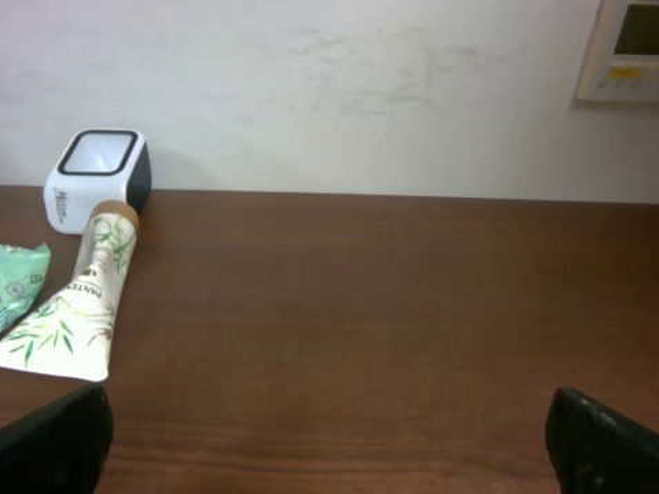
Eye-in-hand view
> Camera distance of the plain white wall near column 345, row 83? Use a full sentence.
From the viewpoint of this photo, the plain white wall near column 345, row 83 is 0.559 m away.
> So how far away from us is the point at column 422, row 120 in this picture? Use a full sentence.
The point at column 422, row 120 sits 0.584 m from the camera.
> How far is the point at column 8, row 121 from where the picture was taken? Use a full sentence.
The estimated depth of the point at column 8, row 121 from the camera is 0.578 m.
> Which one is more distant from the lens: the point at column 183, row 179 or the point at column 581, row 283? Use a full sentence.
Comparing the point at column 183, row 179 with the point at column 581, row 283, the object at greater depth is the point at column 183, row 179.
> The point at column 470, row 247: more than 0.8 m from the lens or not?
No
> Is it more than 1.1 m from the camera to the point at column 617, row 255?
No
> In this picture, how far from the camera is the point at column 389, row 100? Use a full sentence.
The distance from the camera to the point at column 389, row 100 is 0.571 m.
